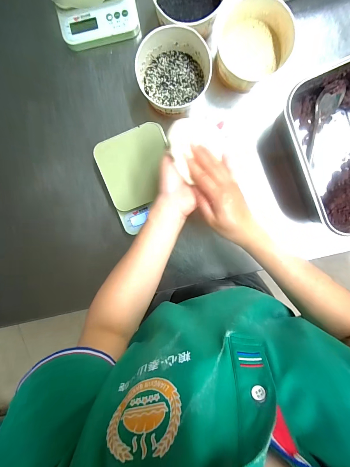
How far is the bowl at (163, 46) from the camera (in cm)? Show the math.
Opposite edges: (171, 24), (171, 115)
Actual size ≈ 16.9 cm
Apparent size = 115 - 24 = 91 px
Focal length ≈ 230 px
Distance from the camera = focal length × actual size / apparent size = 230 × 16.9 / 91 = 42.7 cm
